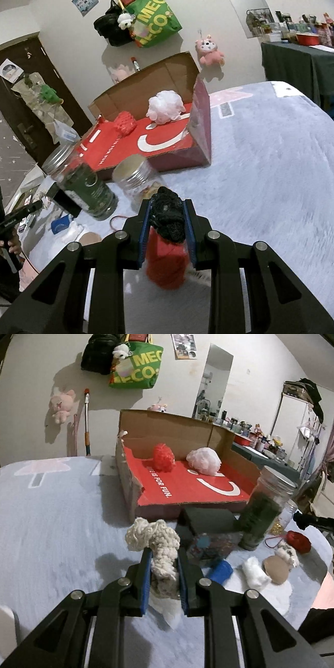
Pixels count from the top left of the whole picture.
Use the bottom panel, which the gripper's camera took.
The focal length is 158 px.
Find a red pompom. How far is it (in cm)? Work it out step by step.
Location: (163, 457)
Endpoints: (152, 458), (174, 458)
Apparent span = 174 - 152 = 22 px
True span ≈ 5.2 cm
Distance from the camera = focal length · true span / apparent span = 158 · 5.2 / 22 = 37.3 cm
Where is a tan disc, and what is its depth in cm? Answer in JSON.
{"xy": [276, 569], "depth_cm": 18.6}
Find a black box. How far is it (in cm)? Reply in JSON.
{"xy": [204, 519], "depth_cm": 15.8}
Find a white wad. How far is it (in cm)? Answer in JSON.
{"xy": [256, 573], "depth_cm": 16.8}
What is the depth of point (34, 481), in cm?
23.9
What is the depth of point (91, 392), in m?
0.796
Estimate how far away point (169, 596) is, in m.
0.095
